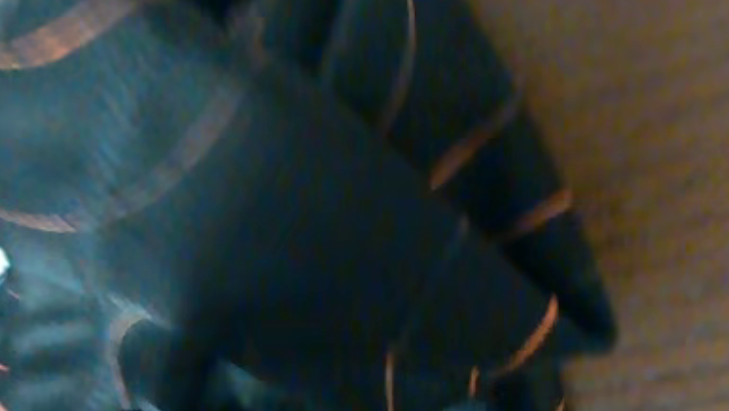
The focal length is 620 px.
Give me the depth of the spot at pixel (599, 358). In cm, please. Tell me briefly.
Answer:
Depth: 10.3 centimeters.
Measure how far the spot at pixel (623, 46) and the spot at pixel (419, 345) are from each other. In cm, please. Tell me briefly.
Answer:
Straight line: 5.4 centimeters.
Check: the spot at pixel (334, 78) nearer than 20 centimeters to camera? True or false?
Answer:
true
What distance separates the spot at pixel (449, 131) from the camera in cm? Tell me briefly.
Answer:
Roughly 9.9 centimeters from the viewpoint.
Next, the distance between the spot at pixel (334, 78) and the spot at pixel (599, 358). In cm, please. Tell me briefly.
Answer:
6.3 centimeters
Quick sanity check: the spot at pixel (419, 345) more than 5 centimeters out from the camera? True or false?
Answer:
true
What is the depth value of the spot at pixel (578, 78) in cm? Tell me briefly.
Answer:
The camera is 9.7 centimeters from the spot at pixel (578, 78).
The spot at pixel (720, 370) to the spot at pixel (449, 131), how far in cm? Tell me briefly.
Answer:
That's roughly 5.5 centimeters.
